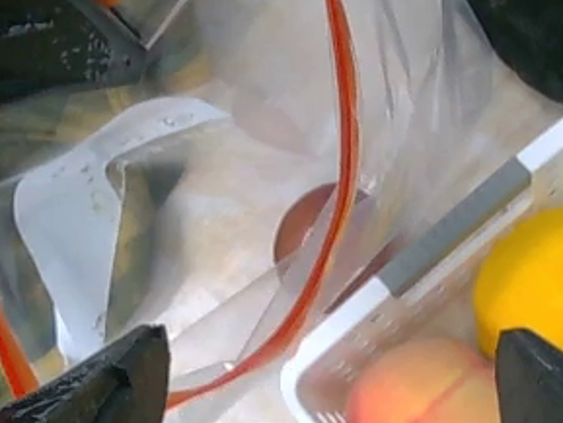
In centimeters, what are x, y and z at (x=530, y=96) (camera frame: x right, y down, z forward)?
(13.9, -6.4, 41.7)

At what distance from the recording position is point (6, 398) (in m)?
0.44

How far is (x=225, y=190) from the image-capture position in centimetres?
45.5

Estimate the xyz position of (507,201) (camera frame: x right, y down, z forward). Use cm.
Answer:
(9.9, -0.4, 32.8)

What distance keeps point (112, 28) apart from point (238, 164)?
25.3 cm

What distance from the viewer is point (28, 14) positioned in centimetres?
18.9

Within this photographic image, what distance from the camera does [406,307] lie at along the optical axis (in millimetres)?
347

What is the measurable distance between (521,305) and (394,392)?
68 millimetres

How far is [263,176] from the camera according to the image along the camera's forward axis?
0.45m

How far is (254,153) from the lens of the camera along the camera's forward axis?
0.46 meters

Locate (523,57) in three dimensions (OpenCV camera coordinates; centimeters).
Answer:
(12.4, -7.9, 38.3)

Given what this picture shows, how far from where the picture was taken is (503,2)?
1.211ft

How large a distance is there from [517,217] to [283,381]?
0.437 feet

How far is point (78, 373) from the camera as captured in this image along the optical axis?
116 millimetres

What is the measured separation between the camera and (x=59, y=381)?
4.43 inches

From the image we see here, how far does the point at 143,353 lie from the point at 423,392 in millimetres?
207
